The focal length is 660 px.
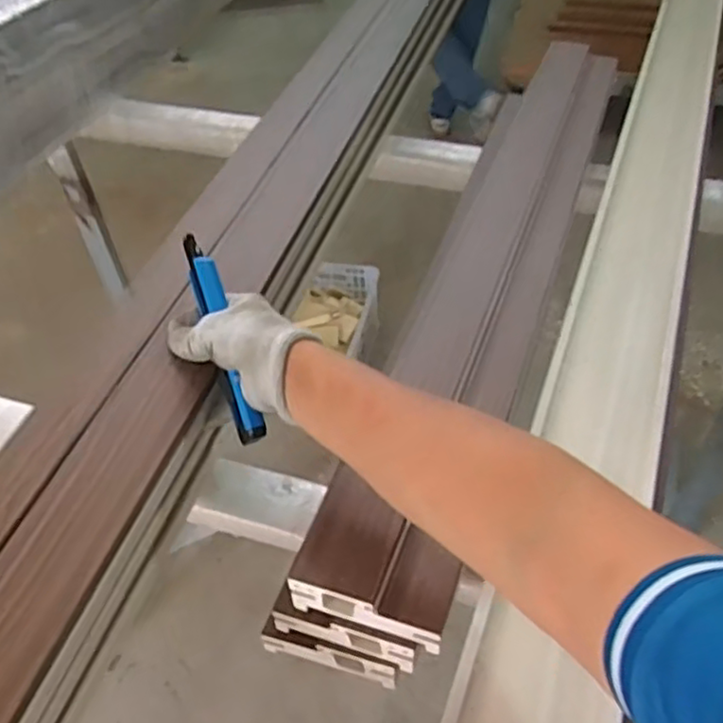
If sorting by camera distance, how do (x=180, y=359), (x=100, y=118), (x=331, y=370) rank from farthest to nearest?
(x=100, y=118) > (x=180, y=359) > (x=331, y=370)

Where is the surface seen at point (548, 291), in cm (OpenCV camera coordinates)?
(17.9, -6.5, 63.0)

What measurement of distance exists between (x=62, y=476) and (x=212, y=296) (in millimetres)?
166

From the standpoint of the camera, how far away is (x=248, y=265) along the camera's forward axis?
0.589 metres

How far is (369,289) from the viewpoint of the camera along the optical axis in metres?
2.163

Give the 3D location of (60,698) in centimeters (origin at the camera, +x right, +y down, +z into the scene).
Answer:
(-19.9, 22.4, 43.0)

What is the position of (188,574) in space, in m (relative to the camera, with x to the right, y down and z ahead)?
(-0.405, 0.503, 1.541)

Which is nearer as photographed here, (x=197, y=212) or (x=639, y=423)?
(x=639, y=423)

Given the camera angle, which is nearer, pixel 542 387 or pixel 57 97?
pixel 542 387

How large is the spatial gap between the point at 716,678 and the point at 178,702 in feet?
4.650

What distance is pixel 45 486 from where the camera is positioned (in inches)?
16.56

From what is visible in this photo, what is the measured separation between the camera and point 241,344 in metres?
0.442

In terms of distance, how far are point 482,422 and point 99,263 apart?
4.098 ft

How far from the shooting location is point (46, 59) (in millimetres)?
1005

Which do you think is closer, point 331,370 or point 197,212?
point 331,370

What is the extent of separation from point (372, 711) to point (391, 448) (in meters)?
1.161

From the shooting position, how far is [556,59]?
96.6 centimetres

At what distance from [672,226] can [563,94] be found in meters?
0.244

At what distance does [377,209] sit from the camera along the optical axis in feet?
7.397

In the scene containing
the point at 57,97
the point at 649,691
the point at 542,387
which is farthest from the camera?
the point at 57,97

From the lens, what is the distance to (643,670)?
0.222 m

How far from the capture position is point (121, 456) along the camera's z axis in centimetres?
44.3

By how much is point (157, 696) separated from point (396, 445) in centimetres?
130.1
